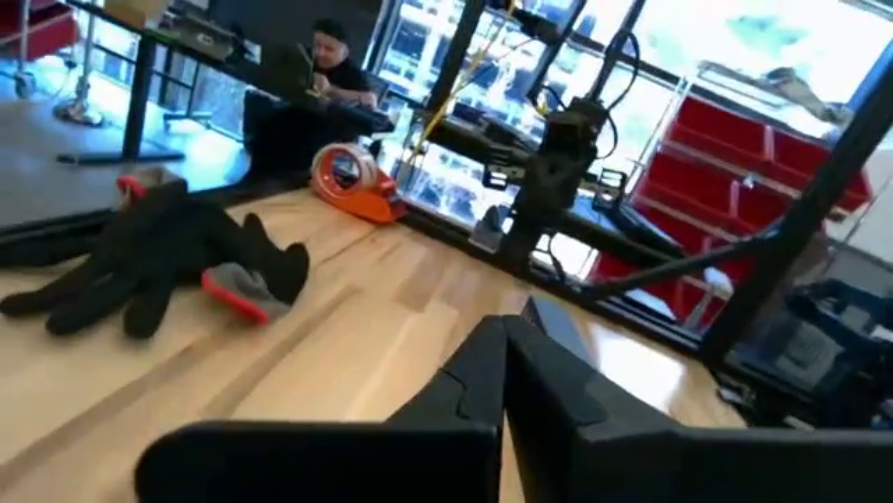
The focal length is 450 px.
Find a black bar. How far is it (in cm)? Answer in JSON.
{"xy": [869, 126], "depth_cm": 62.2}
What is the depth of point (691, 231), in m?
3.09
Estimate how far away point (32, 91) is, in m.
2.94
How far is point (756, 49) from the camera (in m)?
3.06
